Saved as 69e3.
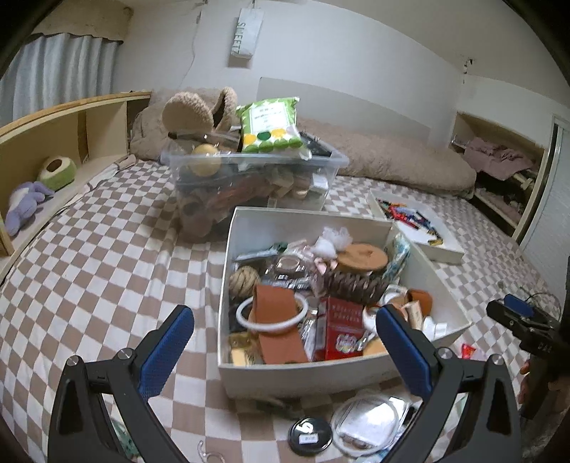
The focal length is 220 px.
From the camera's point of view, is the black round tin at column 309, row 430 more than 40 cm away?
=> nope
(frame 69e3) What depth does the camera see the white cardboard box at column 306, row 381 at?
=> 17.4 cm
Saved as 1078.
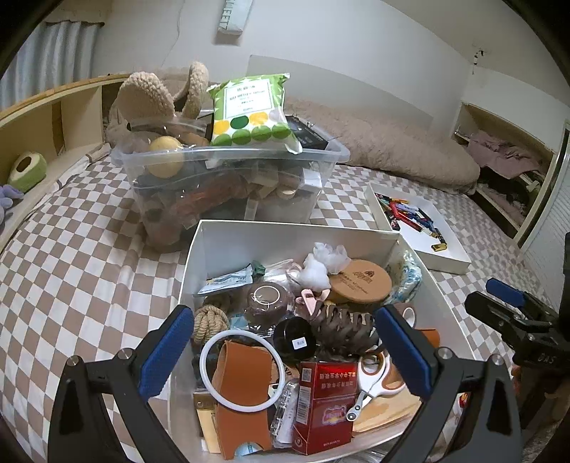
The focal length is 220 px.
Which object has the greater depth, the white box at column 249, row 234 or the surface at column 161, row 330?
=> the white box at column 249, row 234
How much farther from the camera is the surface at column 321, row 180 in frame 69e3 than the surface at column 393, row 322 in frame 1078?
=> 36.9 cm
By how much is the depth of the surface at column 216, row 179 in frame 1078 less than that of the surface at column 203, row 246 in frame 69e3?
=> 13.6 cm
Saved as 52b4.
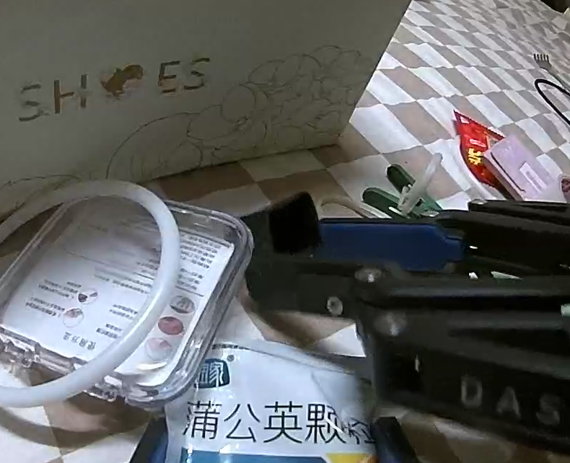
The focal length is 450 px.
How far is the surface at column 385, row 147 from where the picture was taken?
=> 23.9 cm
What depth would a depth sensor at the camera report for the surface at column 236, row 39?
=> 14.1 cm
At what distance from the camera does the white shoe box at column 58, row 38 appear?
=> 10.3 cm
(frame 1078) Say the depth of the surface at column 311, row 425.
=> 12.9 cm
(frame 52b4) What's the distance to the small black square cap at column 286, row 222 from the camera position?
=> 14.6 cm
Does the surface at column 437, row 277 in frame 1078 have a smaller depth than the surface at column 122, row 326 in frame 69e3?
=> nope
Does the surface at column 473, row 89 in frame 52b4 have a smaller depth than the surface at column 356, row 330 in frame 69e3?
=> nope
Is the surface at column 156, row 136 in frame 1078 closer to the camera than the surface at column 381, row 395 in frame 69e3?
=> nope
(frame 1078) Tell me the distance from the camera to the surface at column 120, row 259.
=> 30.7 cm
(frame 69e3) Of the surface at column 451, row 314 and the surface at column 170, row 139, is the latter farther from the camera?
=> yep
